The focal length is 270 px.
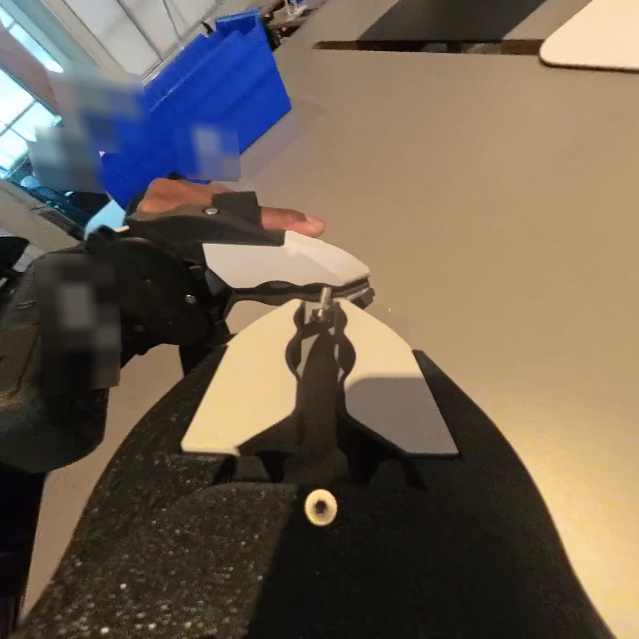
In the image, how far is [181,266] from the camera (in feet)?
0.449

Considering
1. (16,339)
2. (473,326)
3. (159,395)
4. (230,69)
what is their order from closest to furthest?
(16,339) < (473,326) < (159,395) < (230,69)

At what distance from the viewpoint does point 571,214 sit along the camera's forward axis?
0.508ft

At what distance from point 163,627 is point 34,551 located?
31.5 centimetres

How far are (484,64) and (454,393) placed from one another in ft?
1.093

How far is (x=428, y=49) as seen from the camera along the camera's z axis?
1.043 ft

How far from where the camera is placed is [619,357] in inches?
4.66

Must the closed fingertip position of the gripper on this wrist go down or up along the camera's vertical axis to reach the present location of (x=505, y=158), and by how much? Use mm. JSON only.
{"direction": "up", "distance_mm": 105}

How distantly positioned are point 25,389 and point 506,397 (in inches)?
7.39

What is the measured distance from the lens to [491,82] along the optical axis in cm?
23.5

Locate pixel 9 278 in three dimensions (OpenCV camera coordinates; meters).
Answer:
(-0.536, -0.071, 0.463)

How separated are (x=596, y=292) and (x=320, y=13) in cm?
77.1

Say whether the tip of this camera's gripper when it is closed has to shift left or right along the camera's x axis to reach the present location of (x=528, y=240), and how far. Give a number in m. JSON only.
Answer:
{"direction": "right", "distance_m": 0.124}

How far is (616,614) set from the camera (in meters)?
0.089

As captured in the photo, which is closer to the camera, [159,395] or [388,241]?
[388,241]

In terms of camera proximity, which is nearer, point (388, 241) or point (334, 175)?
point (388, 241)

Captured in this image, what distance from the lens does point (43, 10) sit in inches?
149.69

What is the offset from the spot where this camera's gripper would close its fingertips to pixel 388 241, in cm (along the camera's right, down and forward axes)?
(5.3, -4.9, 6.2)

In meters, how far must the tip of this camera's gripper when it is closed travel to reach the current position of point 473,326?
0.089

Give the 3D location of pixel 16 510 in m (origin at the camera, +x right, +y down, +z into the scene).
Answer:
(-0.258, 0.163, 0.228)

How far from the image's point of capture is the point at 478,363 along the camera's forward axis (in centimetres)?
14.1

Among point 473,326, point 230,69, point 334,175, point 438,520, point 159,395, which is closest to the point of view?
point 438,520

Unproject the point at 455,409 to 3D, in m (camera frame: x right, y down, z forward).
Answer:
(0.036, 0.024, 0.071)

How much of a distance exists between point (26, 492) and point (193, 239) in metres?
0.300

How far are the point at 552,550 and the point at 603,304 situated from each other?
0.136m

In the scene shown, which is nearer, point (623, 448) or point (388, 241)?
point (623, 448)

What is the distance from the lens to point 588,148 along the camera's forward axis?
16.8 cm
